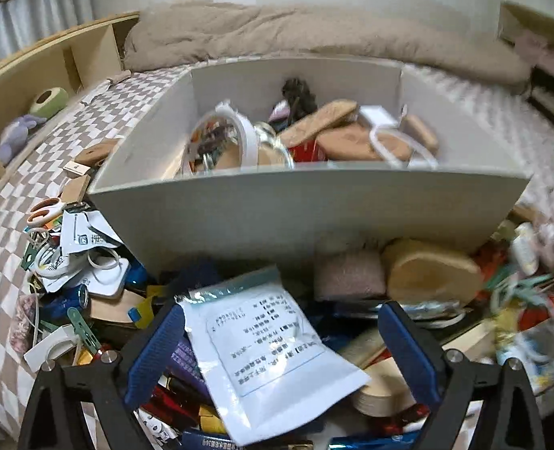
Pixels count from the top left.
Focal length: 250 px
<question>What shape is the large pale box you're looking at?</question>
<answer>It is a rectangular box with sides that slope outwards towards the top.</answer>
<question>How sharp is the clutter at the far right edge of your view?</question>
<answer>Blurry</answer>
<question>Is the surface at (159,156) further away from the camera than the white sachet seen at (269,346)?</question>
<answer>Yep.</answer>
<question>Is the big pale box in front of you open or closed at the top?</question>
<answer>Open at the top</answer>
